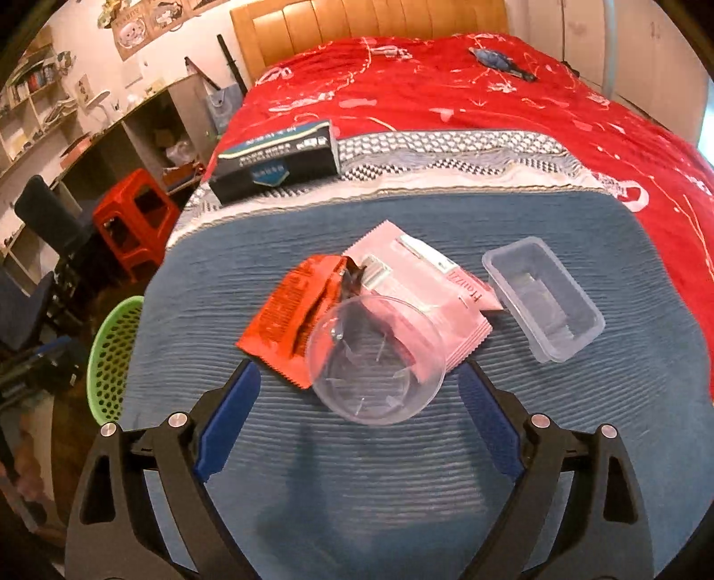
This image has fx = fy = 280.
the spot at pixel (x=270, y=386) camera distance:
16.6 cm
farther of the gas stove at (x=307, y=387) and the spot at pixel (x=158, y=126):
not visible
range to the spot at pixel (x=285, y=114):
55.2 cm
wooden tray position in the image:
wooden tray not visible
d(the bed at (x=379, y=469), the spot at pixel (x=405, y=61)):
137.7 cm
